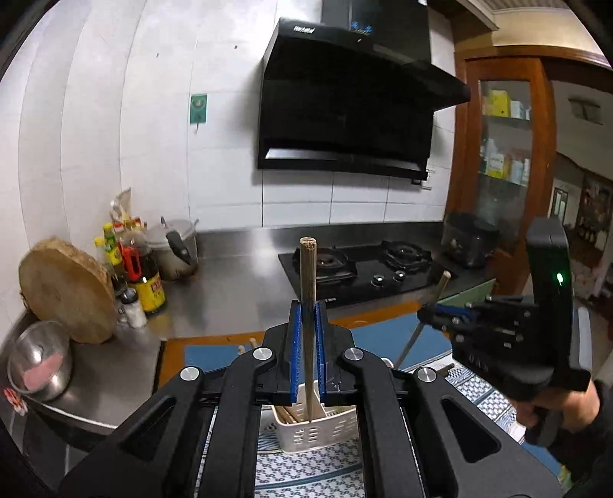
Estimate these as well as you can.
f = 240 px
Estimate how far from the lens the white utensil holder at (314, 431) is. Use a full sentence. The white utensil holder at (314, 431) sits 0.258 meters from the camera.
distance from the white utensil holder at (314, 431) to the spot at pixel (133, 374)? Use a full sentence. The segment joining the white utensil holder at (314, 431) and the spot at pixel (133, 374) has a length of 0.451 meters.
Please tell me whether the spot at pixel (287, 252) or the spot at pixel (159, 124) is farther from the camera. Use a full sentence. When the spot at pixel (287, 252) and the spot at pixel (159, 124) are compared by camera distance, the farther is the spot at pixel (287, 252).
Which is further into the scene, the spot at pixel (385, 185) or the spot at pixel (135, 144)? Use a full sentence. Of the spot at pixel (385, 185) and the spot at pixel (135, 144), the one with the larger depth is the spot at pixel (385, 185).
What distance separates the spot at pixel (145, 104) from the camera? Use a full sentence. Along the camera's viewing axis, the spot at pixel (145, 104) is 0.668 meters out.
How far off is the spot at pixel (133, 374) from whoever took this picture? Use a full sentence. From the lens, the spot at pixel (133, 374) is about 0.386 meters away.
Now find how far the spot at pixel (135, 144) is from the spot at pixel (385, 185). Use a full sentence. The vector from the spot at pixel (385, 185) to the spot at pixel (135, 144) has a length of 1.227 meters.
